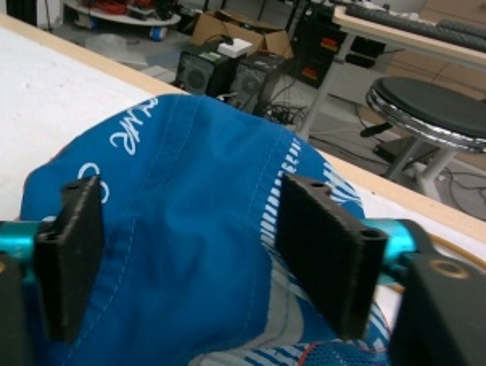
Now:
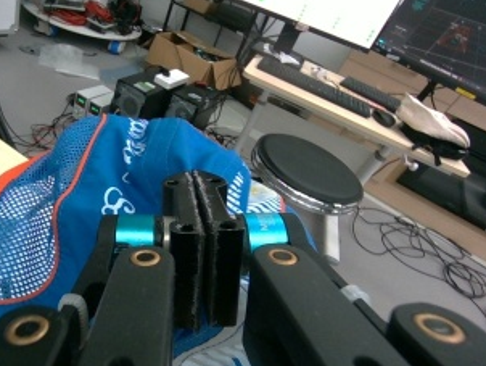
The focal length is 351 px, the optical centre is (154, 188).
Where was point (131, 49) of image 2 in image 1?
[171, 35]
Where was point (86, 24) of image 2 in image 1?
[126, 13]
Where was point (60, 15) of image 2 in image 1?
[100, 6]
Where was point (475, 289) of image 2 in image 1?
out of view
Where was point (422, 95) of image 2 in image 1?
out of view
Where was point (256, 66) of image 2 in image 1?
[345, 13]
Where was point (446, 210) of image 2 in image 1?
out of view
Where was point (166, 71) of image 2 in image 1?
[229, 40]
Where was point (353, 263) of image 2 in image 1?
hidden
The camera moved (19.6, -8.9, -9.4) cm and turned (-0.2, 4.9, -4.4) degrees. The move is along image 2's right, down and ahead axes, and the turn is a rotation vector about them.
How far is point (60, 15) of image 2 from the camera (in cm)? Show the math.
In image 1: (100, 6)
Lens distortion: small
With the camera's turn undone = (100, 6) rotated by (0.2, -4.9, 4.4) degrees = (83, -3)
Disparity in x = 83 - 60 = 23 px
Pixels from centre = 83 - 154 = -71 px
Depth = (focal length · move right - pixels from centre · move ahead) / disparity = (351 · 19.6 - (-71) · (-9.4)) / 23 = (6879.6 - 667.4) / 23 = 6212.2 / 23 = 270.1 cm
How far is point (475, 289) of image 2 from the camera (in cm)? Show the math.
In image 1: out of view, so can't triangulate
Depth by eye ≈ 179.2 cm
